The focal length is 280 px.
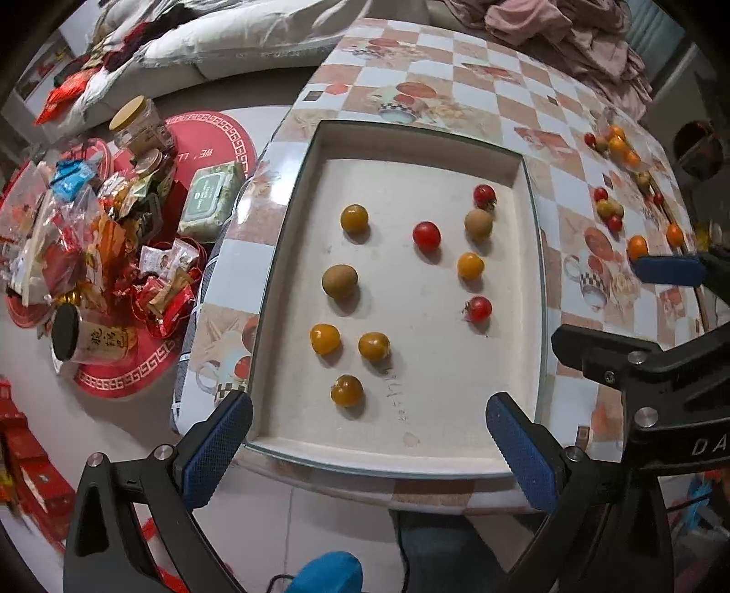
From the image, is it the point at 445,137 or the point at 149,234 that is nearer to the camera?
the point at 445,137

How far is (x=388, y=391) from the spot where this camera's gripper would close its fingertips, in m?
0.080

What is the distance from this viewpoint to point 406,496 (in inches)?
7.49

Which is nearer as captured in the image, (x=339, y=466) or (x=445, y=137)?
(x=339, y=466)

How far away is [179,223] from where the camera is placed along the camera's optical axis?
15.49 inches

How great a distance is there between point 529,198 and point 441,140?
102mm

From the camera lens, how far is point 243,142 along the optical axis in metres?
0.500

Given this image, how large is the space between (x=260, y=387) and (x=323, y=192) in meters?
0.180

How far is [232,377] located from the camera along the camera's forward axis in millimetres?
210

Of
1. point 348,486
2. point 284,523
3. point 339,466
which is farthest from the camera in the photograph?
point 284,523

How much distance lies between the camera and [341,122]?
0.228 meters

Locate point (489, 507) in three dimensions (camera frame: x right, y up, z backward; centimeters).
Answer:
(10.7, -17.2, -18.6)

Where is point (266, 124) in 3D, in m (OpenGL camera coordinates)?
(-0.425, 0.788, -0.939)

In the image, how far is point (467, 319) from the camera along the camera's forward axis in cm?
21.8

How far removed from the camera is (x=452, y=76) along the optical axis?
0.297 metres

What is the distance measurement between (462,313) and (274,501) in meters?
0.818

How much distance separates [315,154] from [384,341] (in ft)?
0.618

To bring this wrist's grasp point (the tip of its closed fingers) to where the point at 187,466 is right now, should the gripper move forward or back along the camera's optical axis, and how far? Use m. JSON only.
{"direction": "back", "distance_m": 0.070}

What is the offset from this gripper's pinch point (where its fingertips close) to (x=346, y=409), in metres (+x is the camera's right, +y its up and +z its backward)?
(-0.016, -0.039, -0.071)

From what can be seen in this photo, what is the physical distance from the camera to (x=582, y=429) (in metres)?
0.201

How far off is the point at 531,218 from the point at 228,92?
157.3cm

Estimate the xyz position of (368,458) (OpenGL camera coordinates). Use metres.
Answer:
(0.001, -0.109, -0.189)

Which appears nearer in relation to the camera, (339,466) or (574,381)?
(339,466)

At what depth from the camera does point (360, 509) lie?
2.225 feet

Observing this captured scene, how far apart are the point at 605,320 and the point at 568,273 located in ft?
0.233

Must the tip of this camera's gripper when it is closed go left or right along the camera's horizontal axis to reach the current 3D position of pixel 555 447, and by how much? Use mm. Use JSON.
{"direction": "right", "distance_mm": 59}

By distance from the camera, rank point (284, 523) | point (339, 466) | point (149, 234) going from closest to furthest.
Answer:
point (339, 466) → point (149, 234) → point (284, 523)
